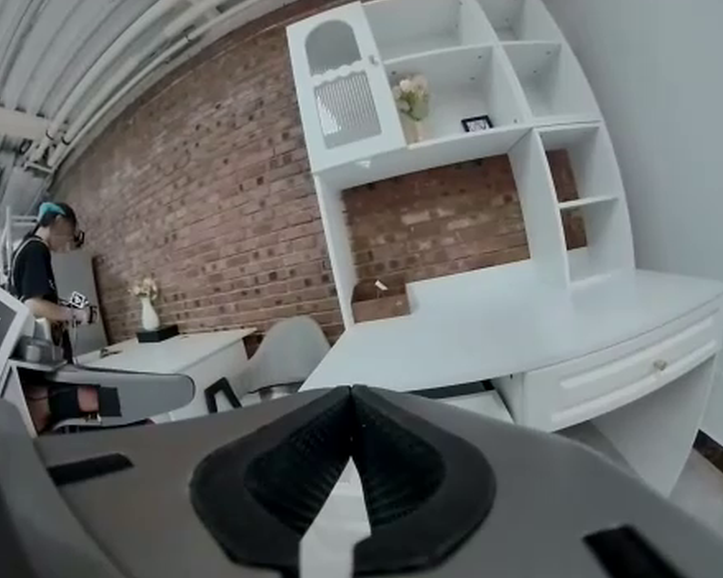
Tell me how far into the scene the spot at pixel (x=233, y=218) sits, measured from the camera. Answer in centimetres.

116.0 centimetres

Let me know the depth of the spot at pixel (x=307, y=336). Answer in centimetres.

101.5 centimetres

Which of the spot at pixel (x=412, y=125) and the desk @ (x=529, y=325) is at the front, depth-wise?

the desk @ (x=529, y=325)

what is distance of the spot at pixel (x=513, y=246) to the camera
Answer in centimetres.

94.8 centimetres

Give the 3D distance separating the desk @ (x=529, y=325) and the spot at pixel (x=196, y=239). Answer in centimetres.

153.3 centimetres

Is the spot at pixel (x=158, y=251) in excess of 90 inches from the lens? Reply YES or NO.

NO

